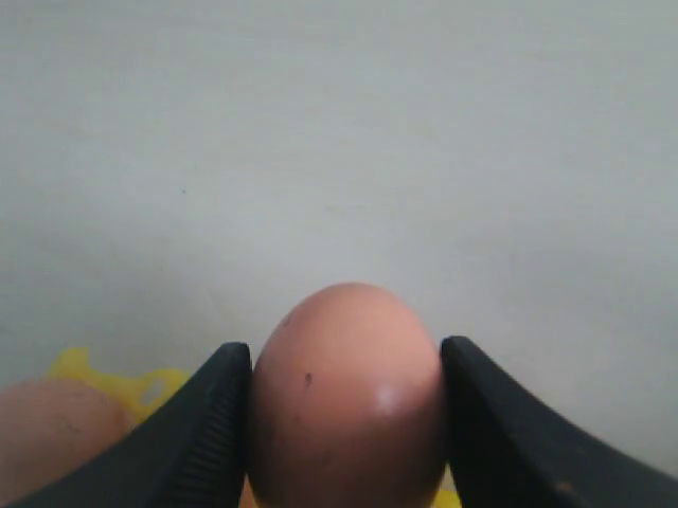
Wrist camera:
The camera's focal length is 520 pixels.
The held egg at (345,369) lies roughly 1.0 inches from the fingertips.
